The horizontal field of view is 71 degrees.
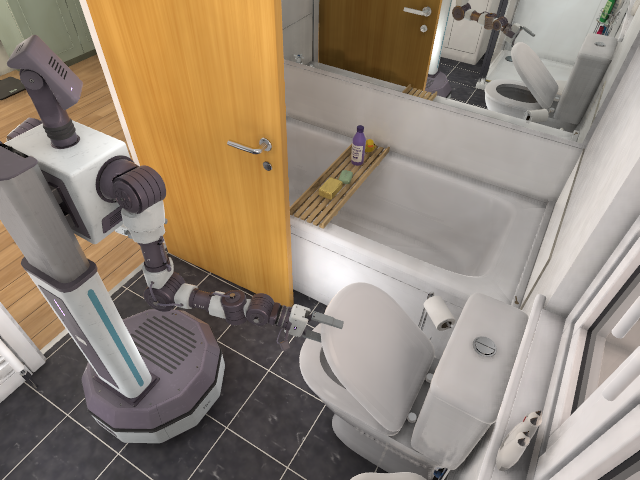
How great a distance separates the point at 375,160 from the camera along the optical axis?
2.270 metres

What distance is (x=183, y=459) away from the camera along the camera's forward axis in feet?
5.823

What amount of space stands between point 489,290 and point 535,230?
17.29 inches

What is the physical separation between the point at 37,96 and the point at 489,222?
1879 millimetres

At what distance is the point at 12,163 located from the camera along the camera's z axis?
3.284ft

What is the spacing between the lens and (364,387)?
4.414ft

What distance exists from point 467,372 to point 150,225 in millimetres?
883

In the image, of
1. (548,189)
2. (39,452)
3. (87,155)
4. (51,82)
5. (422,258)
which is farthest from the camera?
(422,258)

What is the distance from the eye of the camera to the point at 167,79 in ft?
5.414

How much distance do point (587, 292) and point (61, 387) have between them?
2.049 metres

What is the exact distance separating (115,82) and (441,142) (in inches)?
57.41

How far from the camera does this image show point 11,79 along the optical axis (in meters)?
3.889

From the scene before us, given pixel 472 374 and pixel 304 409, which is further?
pixel 304 409

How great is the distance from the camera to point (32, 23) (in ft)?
12.067

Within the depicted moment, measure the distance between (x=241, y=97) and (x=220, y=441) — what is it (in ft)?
4.391

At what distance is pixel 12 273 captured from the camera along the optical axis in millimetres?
2418

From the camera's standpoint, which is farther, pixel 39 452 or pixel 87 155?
pixel 39 452

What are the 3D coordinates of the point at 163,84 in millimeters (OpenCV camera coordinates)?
(-582, -578, 1678)

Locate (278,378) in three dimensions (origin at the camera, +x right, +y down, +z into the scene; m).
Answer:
(-0.186, 0.620, 2.021)

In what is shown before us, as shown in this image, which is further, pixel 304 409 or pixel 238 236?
pixel 238 236

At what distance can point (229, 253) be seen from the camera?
7.279 ft

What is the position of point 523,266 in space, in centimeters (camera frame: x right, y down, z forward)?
(81.5, 10.6, 180.7)

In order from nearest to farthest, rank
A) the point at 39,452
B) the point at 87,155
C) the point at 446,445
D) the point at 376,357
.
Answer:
the point at 87,155 < the point at 446,445 < the point at 376,357 < the point at 39,452
